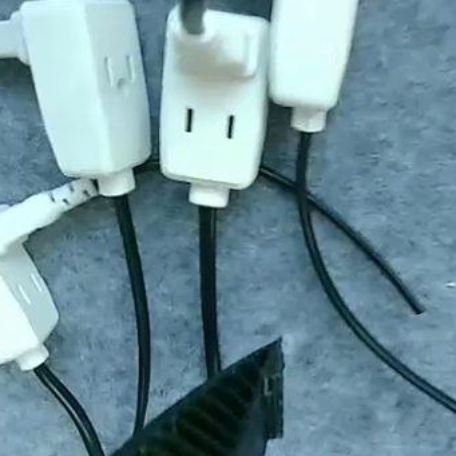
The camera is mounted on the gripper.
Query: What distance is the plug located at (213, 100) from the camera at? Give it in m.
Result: 0.17 m
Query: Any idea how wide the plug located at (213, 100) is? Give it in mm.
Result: 29 mm
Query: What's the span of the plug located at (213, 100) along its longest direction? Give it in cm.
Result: 5 cm
